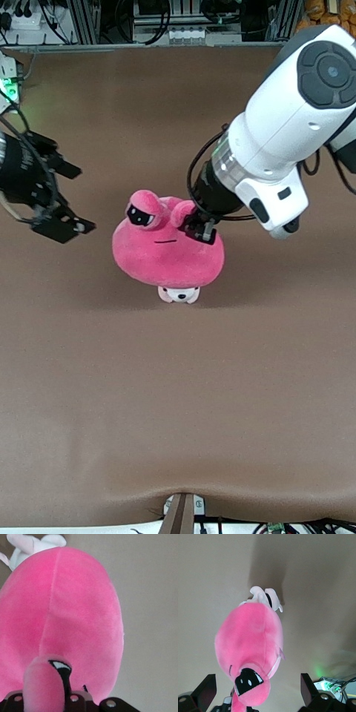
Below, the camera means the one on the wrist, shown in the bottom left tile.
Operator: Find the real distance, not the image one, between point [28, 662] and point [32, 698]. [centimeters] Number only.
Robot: 5.2
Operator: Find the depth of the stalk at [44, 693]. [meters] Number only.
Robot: 0.109
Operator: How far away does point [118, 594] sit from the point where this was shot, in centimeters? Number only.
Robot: 52.1
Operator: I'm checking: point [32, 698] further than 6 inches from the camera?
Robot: nope
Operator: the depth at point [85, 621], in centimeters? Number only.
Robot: 17.5
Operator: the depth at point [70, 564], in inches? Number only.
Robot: 7.7
